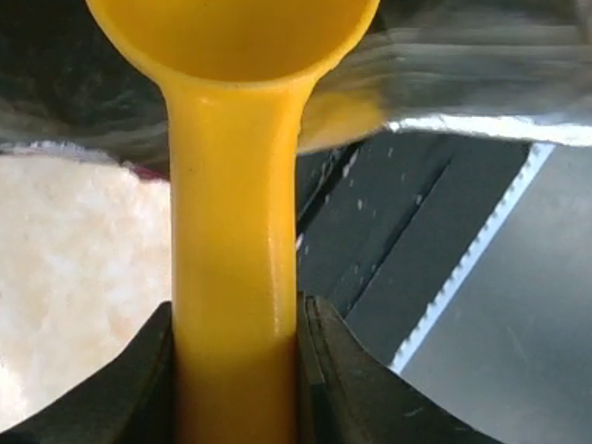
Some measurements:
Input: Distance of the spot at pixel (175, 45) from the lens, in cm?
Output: approx. 11.5 centimetres
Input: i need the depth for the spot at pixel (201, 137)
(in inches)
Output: approx. 4.5 inches
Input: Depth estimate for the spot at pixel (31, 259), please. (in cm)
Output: approx. 39.1 centimetres
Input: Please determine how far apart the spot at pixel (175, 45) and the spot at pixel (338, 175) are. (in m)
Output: approx. 0.338 metres
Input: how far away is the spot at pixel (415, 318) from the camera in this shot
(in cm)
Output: approx. 49.0 centimetres
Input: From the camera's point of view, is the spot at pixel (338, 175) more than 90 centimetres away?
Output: nope
